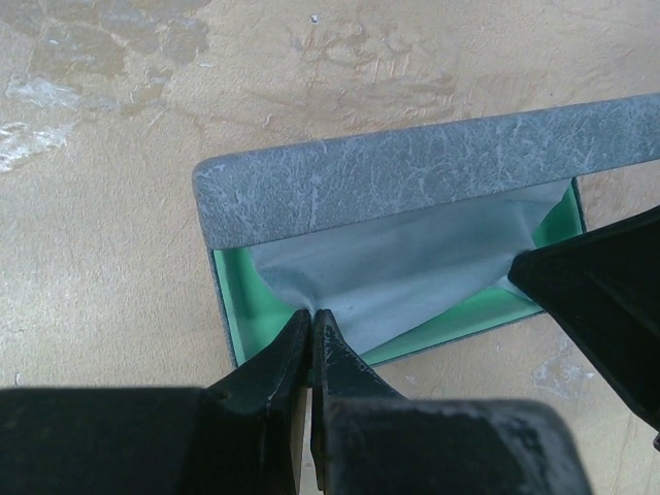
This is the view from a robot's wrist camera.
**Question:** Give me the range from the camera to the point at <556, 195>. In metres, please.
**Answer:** The point at <556, 195> appears at a camera distance of 0.169 metres.

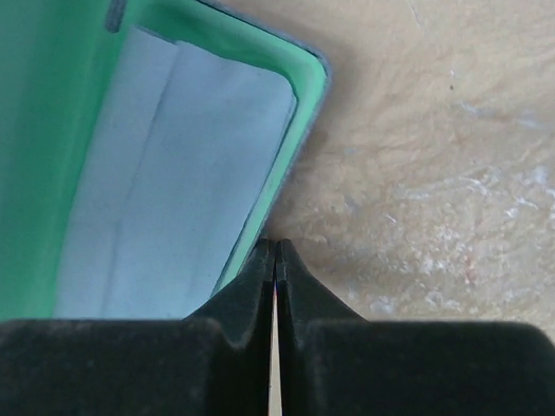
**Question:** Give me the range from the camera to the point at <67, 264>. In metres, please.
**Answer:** The point at <67, 264> appears at a camera distance of 0.153 metres.

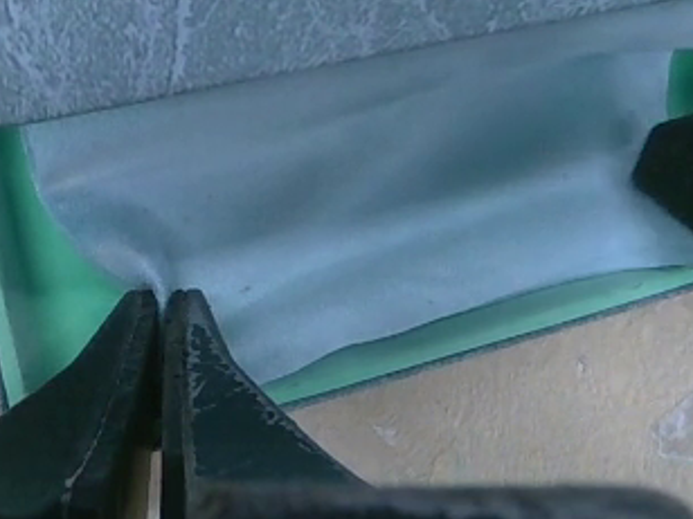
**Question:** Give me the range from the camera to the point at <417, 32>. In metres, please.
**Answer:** The point at <417, 32> appears at a camera distance of 0.081 metres.

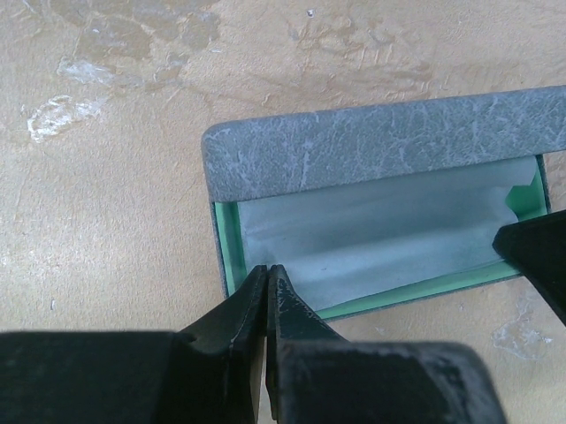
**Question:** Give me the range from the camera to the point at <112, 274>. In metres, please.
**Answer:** The point at <112, 274> appears at a camera distance of 0.143 metres.

